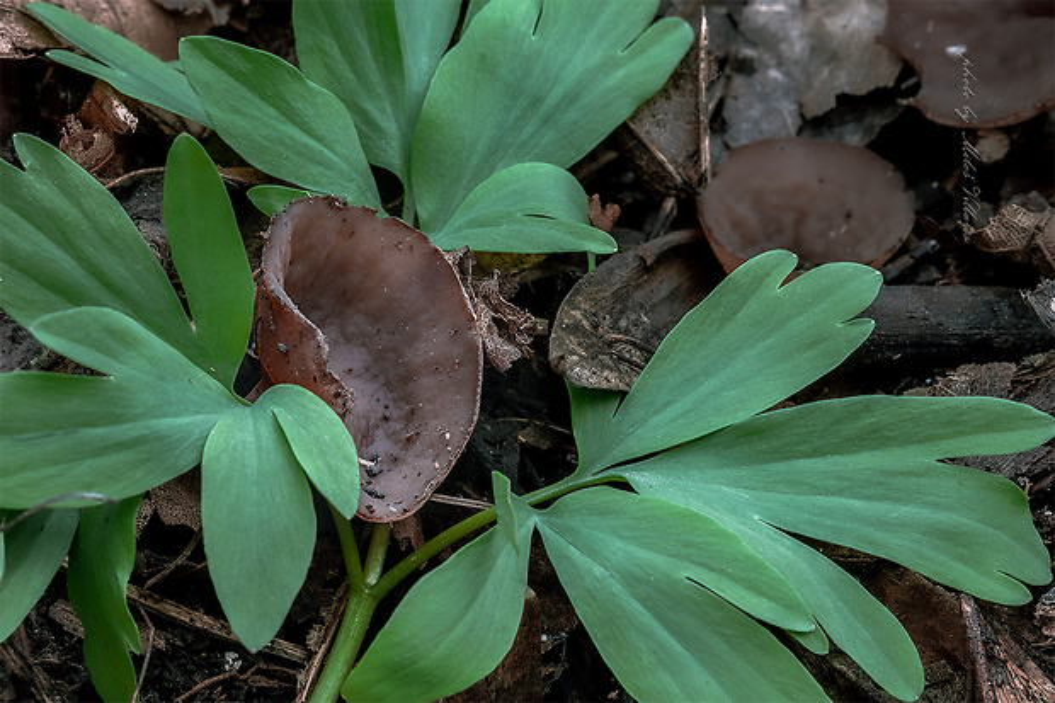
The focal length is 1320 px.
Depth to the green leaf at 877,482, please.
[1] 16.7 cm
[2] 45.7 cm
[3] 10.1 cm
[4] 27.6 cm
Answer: [3]
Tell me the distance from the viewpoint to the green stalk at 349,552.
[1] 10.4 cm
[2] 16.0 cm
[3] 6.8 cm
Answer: [1]
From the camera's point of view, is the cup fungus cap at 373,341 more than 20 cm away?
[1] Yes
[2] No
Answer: [2]
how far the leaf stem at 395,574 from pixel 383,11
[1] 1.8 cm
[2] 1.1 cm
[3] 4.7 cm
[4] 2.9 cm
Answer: [3]
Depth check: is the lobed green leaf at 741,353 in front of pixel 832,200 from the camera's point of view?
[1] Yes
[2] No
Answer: [1]
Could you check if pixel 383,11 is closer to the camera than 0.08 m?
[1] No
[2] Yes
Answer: [1]
